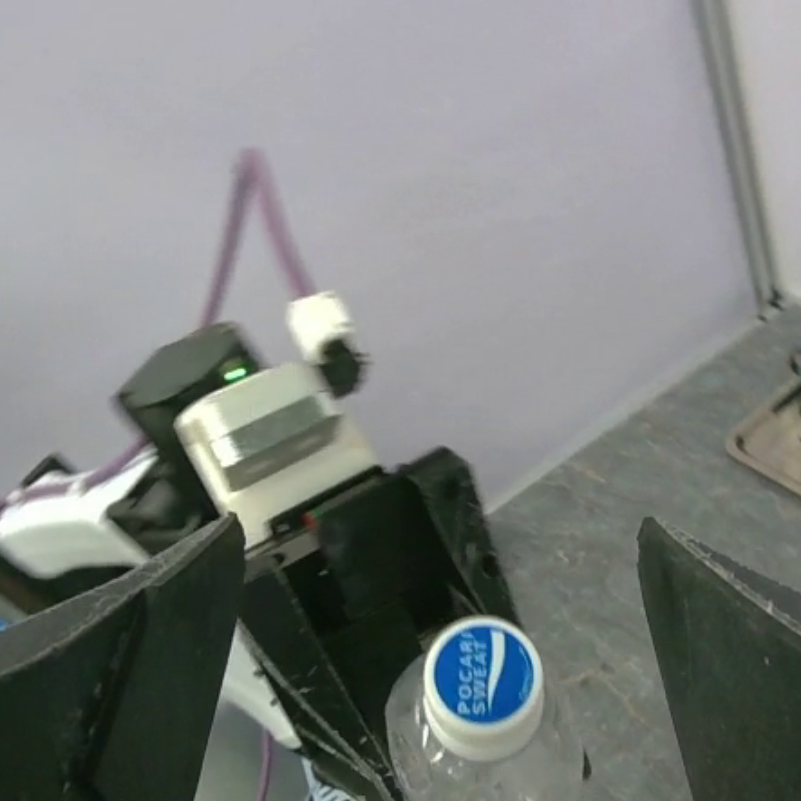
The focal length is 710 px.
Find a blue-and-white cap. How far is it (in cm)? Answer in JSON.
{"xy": [483, 668], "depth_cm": 17.6}
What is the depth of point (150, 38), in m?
0.625
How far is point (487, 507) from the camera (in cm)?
96.0
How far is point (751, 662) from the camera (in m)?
0.094
